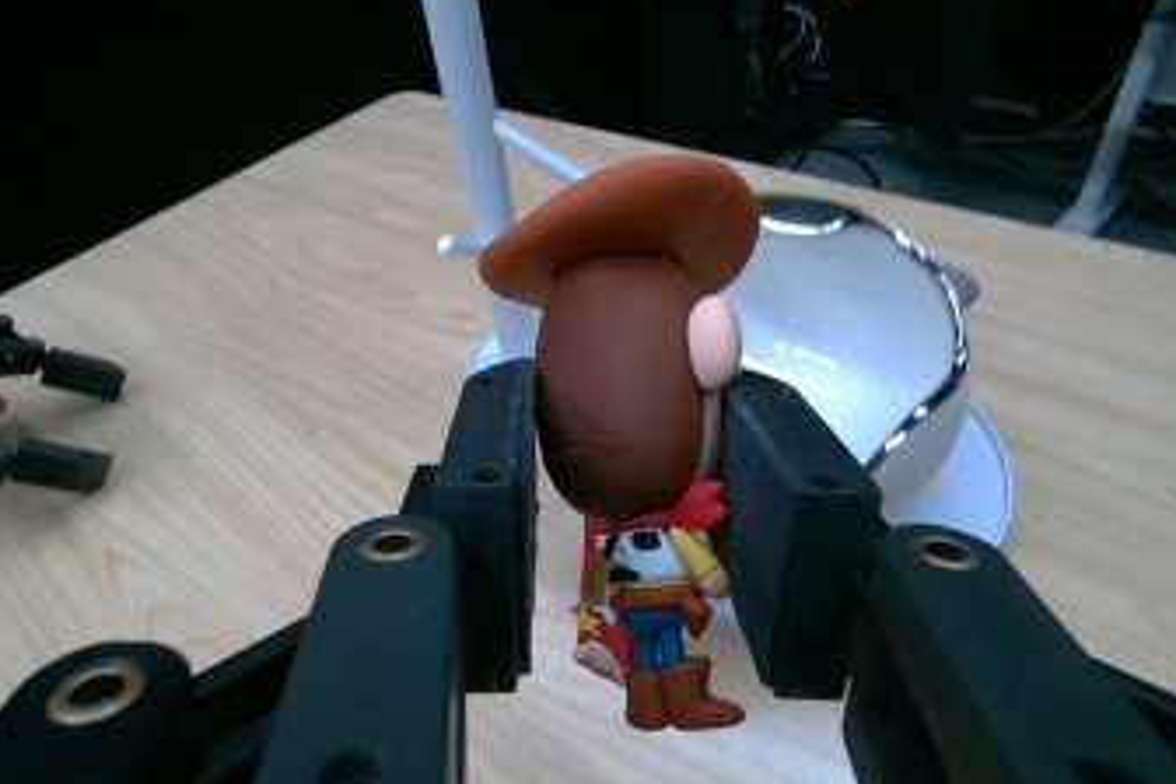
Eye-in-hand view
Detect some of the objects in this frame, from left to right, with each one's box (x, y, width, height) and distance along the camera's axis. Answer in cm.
- white bowl: [724, 196, 249, 312], 30.6 cm
- white plate: [886, 406, 129, 140], 29.6 cm

